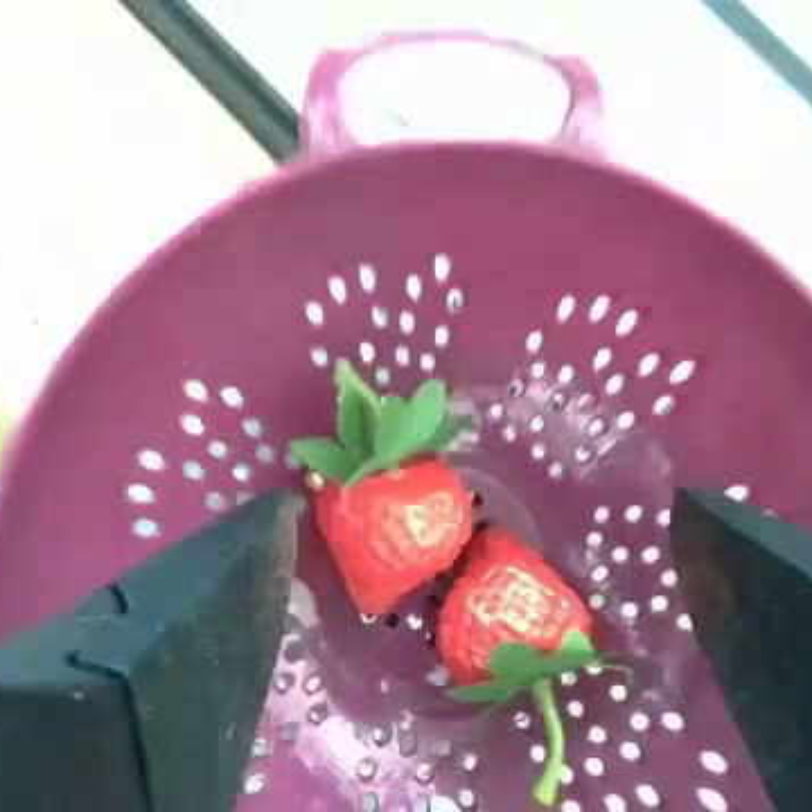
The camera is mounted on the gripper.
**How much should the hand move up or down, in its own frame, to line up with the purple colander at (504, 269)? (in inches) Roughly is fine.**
up by 1 in

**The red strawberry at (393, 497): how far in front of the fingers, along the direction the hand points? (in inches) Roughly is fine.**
2 in

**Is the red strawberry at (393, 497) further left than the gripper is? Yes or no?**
yes

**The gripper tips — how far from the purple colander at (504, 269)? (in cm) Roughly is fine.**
7 cm

